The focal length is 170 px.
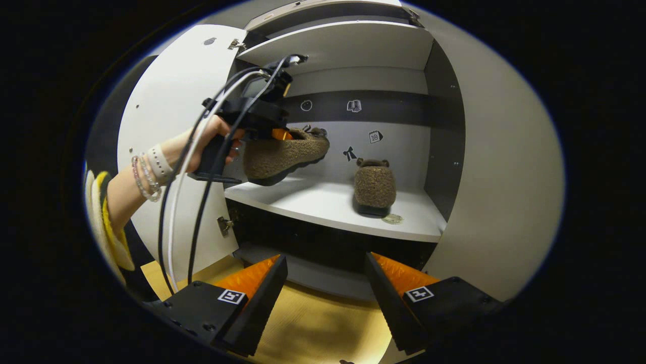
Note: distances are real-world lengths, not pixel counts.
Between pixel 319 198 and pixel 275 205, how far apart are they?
0.093 metres

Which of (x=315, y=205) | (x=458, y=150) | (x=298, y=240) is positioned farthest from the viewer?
(x=298, y=240)

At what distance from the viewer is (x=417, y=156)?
405 mm

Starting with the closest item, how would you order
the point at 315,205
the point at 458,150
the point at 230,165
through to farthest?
the point at 458,150
the point at 315,205
the point at 230,165

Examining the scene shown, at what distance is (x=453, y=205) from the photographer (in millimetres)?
194

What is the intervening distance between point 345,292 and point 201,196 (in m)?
0.396

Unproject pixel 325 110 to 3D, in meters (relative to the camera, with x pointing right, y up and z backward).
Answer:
(0.005, 0.275, -0.469)

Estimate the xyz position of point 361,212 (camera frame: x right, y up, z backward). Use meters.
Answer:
(0.063, -0.051, -0.265)

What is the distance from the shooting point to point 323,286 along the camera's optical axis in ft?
0.953

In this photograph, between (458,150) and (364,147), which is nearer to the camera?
(458,150)

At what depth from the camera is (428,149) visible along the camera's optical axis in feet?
1.263

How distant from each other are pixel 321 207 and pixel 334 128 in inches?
12.19

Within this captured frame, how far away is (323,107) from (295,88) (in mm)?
150

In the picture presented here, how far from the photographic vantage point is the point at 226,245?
352mm

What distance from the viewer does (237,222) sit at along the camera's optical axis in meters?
0.396

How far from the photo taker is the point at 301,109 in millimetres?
495

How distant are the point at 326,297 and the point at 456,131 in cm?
54.1

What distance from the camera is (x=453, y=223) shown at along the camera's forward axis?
14.9 centimetres

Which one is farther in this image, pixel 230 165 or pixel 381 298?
pixel 230 165

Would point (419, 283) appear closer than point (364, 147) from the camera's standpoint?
Yes

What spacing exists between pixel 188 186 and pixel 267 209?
0.626 feet

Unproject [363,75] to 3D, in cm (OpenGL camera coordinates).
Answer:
(12.5, 40.2, -38.7)

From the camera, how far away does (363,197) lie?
0.253 metres
